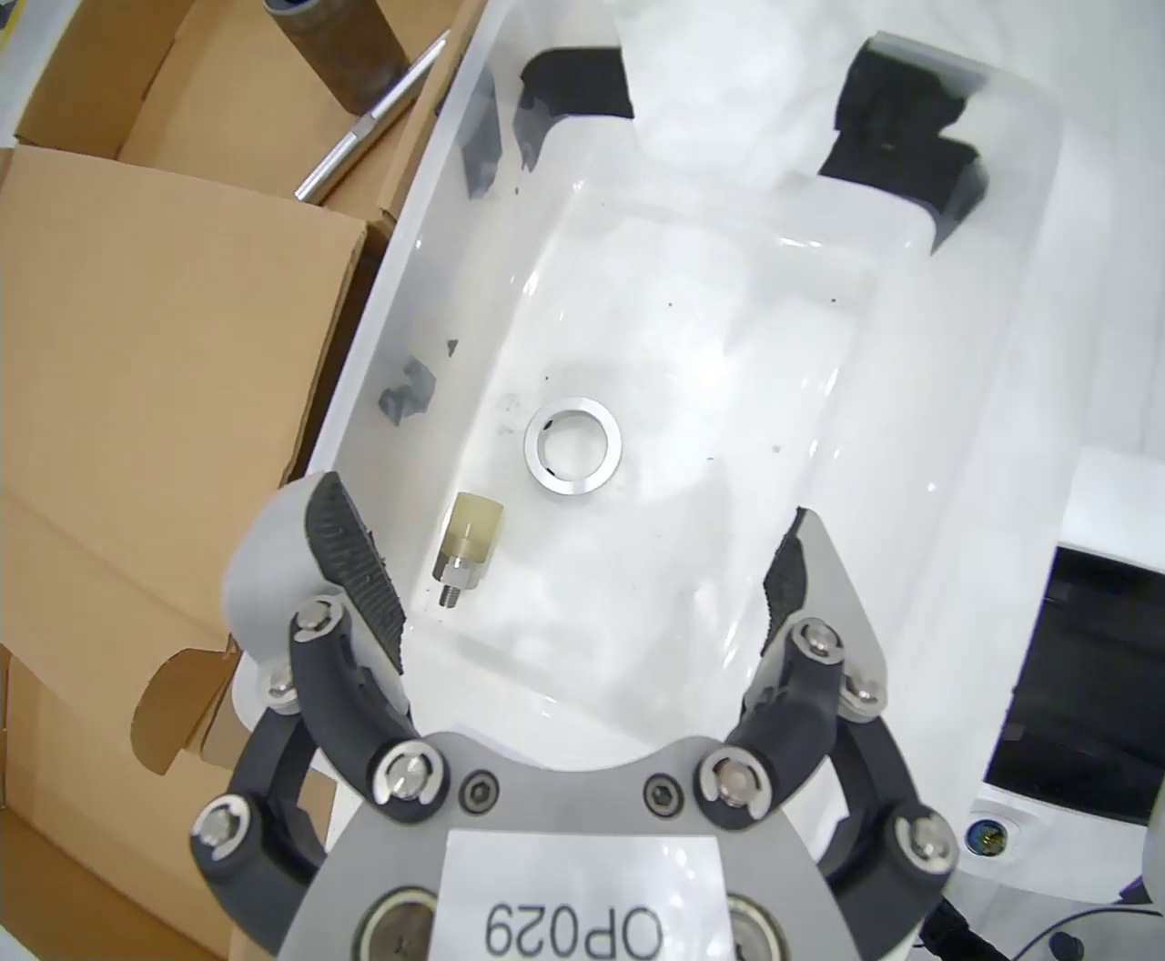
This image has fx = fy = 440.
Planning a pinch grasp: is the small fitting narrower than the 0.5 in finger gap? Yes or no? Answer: No
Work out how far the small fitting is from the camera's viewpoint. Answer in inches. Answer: Approximately 8.6 in
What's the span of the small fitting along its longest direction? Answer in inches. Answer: Approximately 2.3 in
